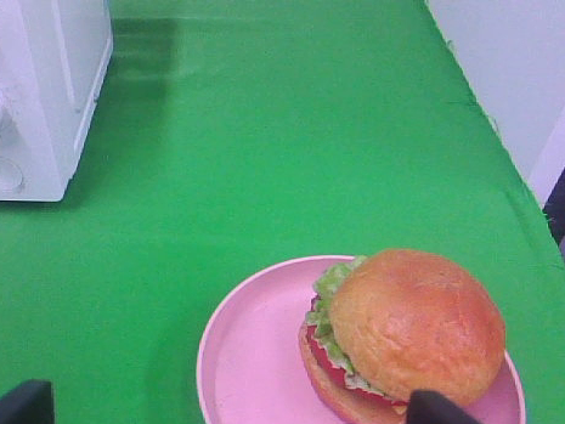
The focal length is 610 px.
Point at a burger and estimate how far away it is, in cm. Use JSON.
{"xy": [399, 322], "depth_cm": 33.1}
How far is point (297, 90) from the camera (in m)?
0.678
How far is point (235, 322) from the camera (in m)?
0.425
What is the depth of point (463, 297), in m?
0.337
